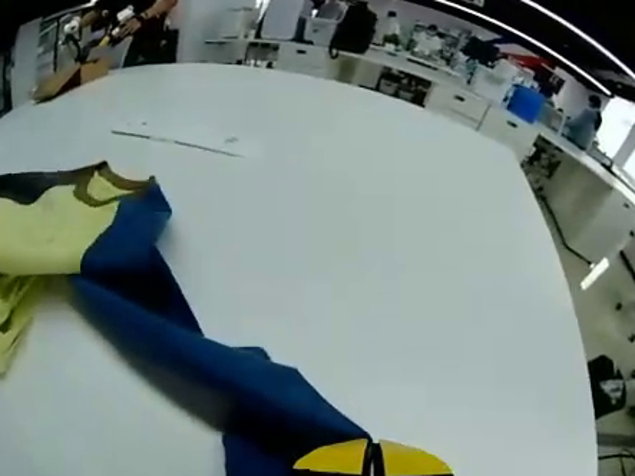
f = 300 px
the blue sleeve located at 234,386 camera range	136 mm.
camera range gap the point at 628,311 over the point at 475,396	1314 mm.
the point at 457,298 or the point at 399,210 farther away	The point at 399,210.
